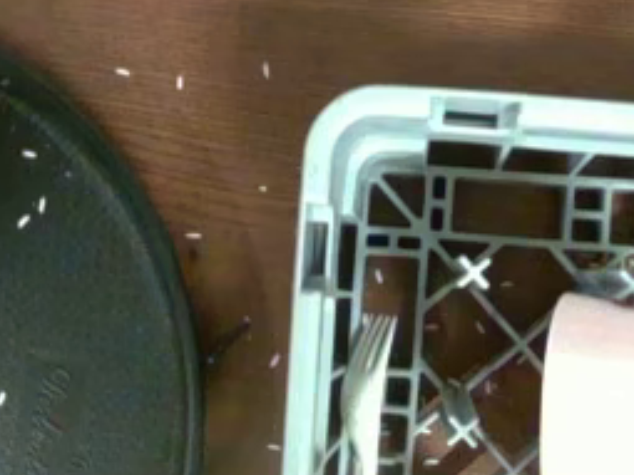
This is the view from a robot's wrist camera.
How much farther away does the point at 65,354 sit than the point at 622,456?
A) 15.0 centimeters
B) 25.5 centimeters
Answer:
A)
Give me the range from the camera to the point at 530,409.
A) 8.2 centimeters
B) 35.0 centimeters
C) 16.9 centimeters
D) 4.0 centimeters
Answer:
B)
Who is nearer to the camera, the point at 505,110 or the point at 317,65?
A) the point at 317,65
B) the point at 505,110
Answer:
B)
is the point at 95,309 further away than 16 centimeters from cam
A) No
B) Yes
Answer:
B)
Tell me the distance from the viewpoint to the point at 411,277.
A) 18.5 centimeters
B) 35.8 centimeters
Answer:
B)
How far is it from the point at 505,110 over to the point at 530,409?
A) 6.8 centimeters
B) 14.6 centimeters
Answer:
B)
